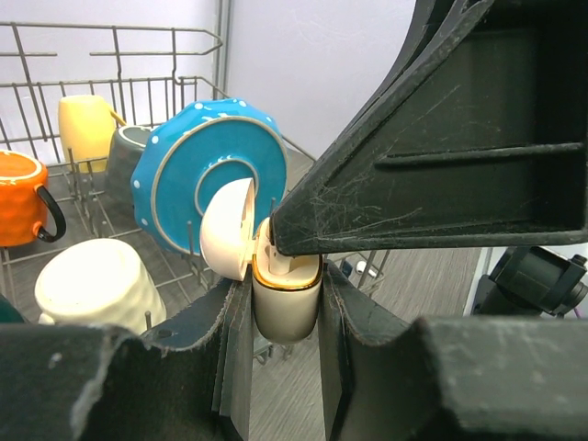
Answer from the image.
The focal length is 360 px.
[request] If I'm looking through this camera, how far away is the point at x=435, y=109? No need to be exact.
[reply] 4 inches
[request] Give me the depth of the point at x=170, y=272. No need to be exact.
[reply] 18 inches
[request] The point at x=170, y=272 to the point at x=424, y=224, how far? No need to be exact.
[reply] 17 inches
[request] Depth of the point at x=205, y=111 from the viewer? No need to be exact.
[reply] 14 inches
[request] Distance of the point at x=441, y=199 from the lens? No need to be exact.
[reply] 4 inches
